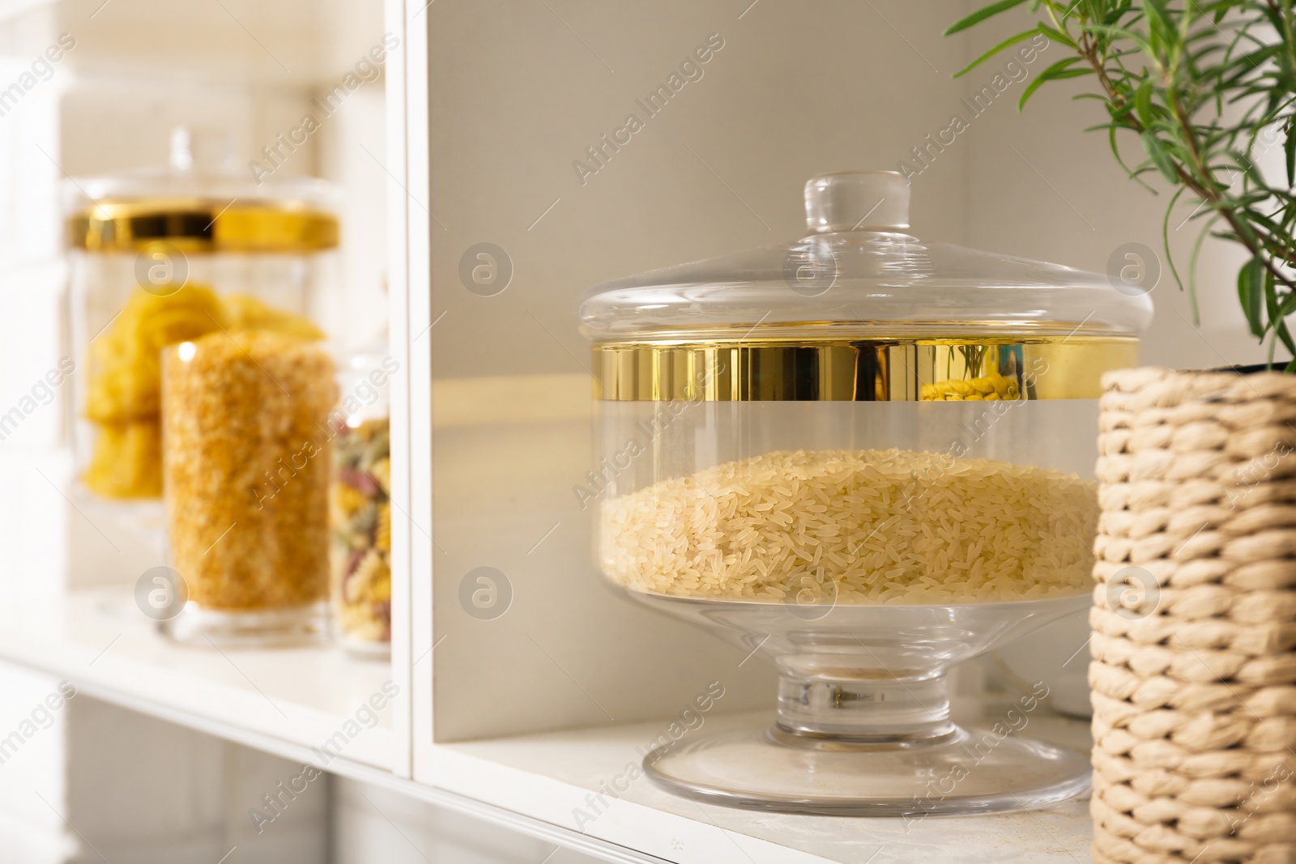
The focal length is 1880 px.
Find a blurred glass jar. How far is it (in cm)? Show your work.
Pixel: (178, 295)
Edge pixels: (81, 490), (244, 171)
Apparent size = √((244 - 81)² + (490 - 171)²) = 358 px
Physical size ≈ 21.9 cm
Depth = focal length · physical size / apparent size = 1880 · 21.9 / 358 = 115.0 cm
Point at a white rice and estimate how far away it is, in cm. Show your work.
Pixel: (855, 531)
Edge pixels: (603, 531), (1097, 524)
Apparent size = √((1097 - 603)² + (531 - 524)²) = 494 px
Physical size ≈ 16.7 cm
Depth = focal length · physical size / apparent size = 1880 · 16.7 / 494 = 63.6 cm
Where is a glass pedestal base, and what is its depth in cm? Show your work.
Pixel: (870, 773)
Edge pixels: (645, 770), (1088, 777)
Apparent size = √((1088 - 645)² + (777 - 770)²) = 443 px
Physical size ≈ 15.7 cm
Depth = focal length · physical size / apparent size = 1880 · 15.7 / 443 = 66.6 cm
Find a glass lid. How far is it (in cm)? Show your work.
Pixel: (861, 284)
Edge pixels: (585, 295), (1144, 291)
Apparent size = √((1144 - 585)² + (295 - 291)²) = 559 px
Physical size ≈ 19.7 cm
Depth = focal length · physical size / apparent size = 1880 · 19.7 / 559 = 66.3 cm
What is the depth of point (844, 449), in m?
0.644
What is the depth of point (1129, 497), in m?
0.525
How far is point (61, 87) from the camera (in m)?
1.216
